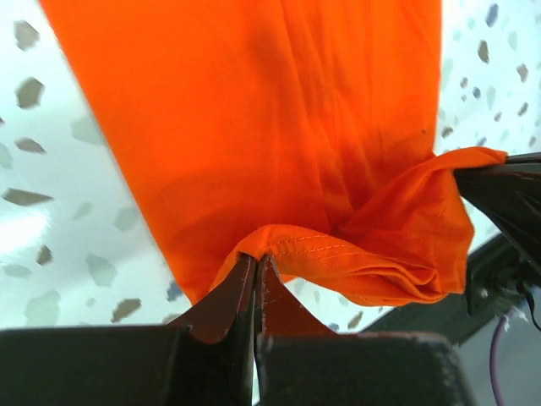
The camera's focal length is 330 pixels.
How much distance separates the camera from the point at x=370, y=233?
Roughly 20.6 cm

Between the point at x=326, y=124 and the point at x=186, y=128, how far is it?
Roughly 8.9 cm

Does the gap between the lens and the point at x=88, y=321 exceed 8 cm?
Yes

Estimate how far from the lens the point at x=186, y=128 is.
Roughly 17.3 cm

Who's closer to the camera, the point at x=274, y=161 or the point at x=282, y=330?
The point at x=282, y=330

